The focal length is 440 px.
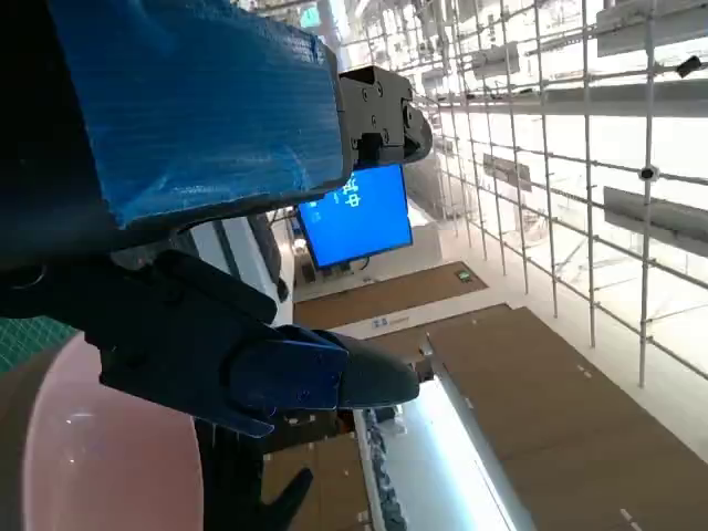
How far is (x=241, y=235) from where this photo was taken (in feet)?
3.79

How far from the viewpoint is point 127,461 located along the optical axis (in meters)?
0.32
